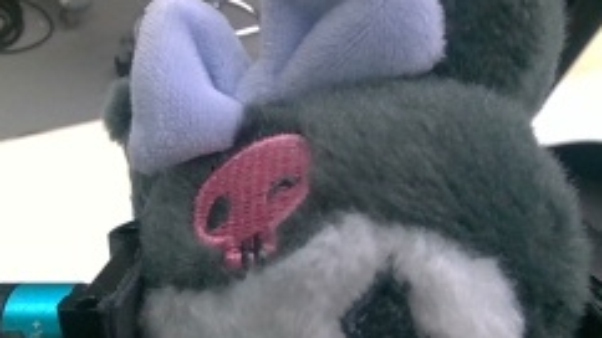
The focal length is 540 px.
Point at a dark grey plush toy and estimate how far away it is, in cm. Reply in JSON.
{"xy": [366, 244], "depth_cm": 7.2}
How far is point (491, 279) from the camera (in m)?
0.07
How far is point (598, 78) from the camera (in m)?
0.39
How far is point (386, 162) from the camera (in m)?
0.07
